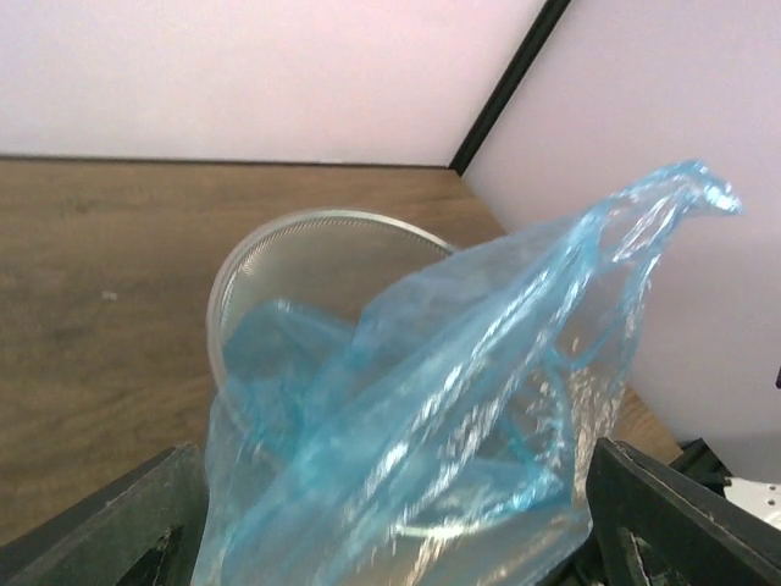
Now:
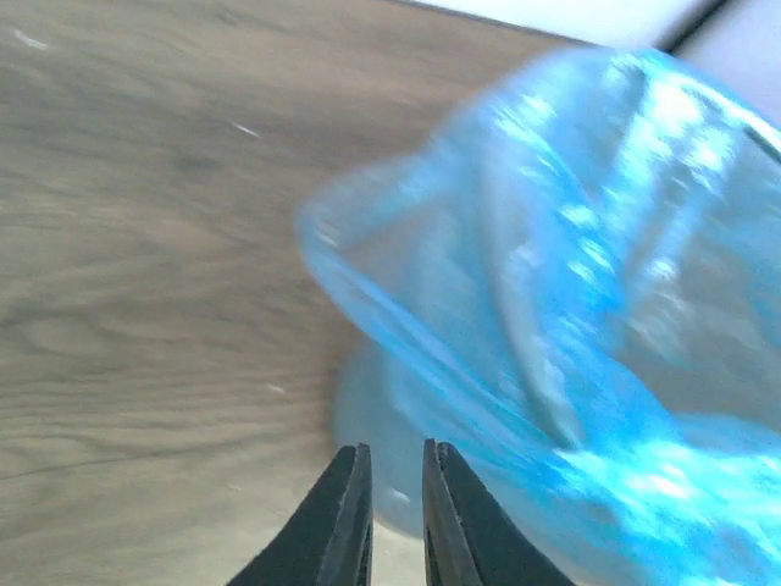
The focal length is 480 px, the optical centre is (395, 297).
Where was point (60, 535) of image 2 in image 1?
out of view
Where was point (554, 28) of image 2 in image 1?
[368, 158]
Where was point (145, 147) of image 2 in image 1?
[17, 329]
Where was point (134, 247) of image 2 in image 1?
[15, 416]
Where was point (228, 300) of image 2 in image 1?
[110, 442]
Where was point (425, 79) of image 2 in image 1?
[262, 222]
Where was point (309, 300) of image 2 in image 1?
[183, 425]
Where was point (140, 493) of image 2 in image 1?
out of view
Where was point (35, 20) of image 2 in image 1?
out of view
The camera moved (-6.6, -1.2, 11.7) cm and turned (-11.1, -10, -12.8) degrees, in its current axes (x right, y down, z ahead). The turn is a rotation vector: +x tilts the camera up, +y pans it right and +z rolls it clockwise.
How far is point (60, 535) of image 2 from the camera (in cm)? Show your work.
Same point in image 1: out of view, so can't triangulate
Estimated depth ≈ 28.0 cm
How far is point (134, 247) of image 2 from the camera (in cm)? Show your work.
Same point in image 1: (15, 416)
Lens distortion: small
Without the rotation = (15, 416) rotated by (11.1, 10, 12.8) degrees = (134, 246)
Parallax in y = 246 − 247 = -1 px, too small to triangulate
Estimated depth ≈ 36.3 cm
